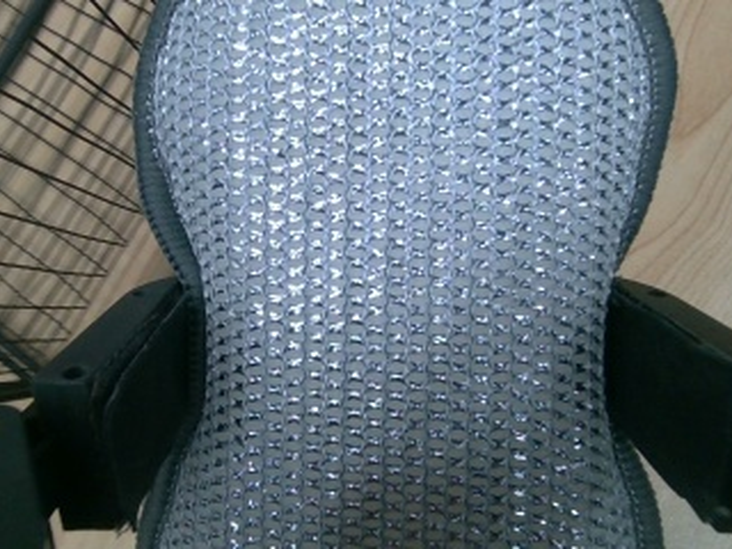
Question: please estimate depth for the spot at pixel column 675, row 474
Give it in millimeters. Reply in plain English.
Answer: The spot at pixel column 675, row 474 sits 75 millimeters from the camera.

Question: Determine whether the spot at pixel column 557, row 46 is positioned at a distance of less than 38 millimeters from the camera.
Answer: No

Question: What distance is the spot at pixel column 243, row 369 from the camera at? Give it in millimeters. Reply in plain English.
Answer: Along the camera's viewing axis, the spot at pixel column 243, row 369 is 81 millimeters out.

